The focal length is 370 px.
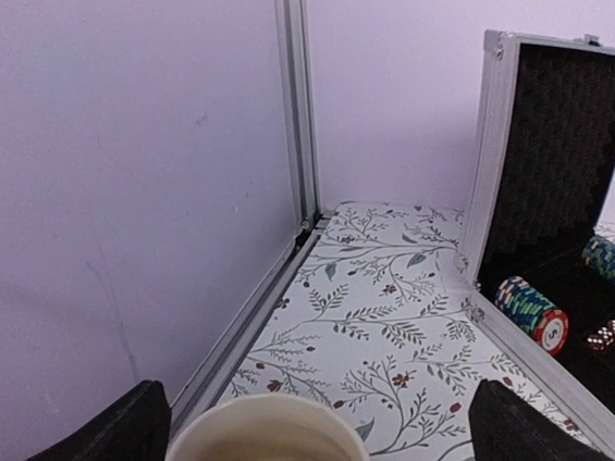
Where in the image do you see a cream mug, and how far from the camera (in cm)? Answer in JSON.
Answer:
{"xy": [267, 451], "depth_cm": 17.9}

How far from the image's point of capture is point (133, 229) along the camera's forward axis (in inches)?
10.04

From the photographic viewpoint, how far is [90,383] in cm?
21.7

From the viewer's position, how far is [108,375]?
0.763ft

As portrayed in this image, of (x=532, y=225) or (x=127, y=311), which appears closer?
(x=127, y=311)

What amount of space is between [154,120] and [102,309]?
0.478 ft

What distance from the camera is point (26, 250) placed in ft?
0.56

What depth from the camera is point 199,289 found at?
13.27 inches

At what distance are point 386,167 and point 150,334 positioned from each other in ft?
1.21

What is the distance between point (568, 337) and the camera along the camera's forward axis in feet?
0.81

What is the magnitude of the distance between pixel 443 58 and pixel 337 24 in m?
0.14

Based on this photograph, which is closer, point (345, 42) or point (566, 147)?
point (566, 147)

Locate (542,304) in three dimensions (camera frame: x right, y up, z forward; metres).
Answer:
(0.186, -0.061, 0.251)

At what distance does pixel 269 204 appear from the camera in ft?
1.51

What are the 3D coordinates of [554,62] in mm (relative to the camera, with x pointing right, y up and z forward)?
(175, 119, 204)

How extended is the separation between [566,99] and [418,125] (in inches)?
9.45

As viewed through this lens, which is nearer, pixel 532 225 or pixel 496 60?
pixel 496 60

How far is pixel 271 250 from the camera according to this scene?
1.544 ft
